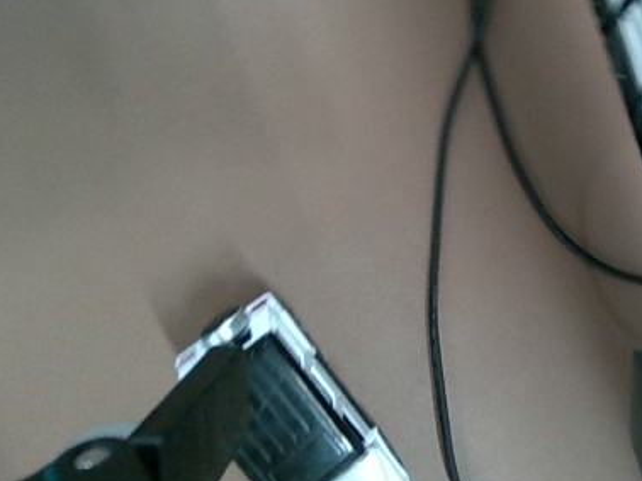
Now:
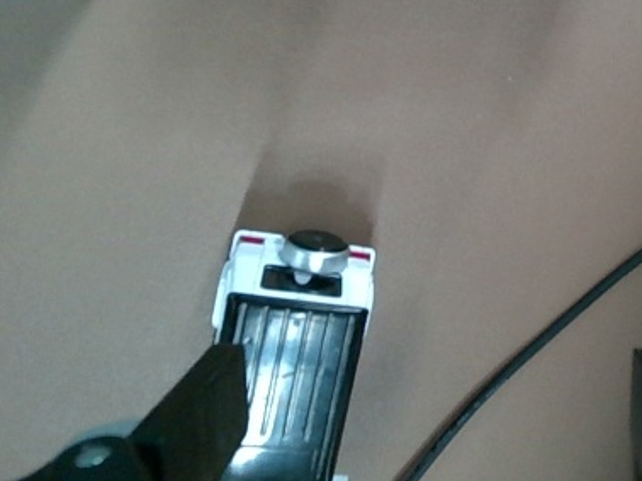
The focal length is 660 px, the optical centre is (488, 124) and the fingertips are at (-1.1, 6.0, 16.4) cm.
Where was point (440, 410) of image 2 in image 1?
[416, 341]
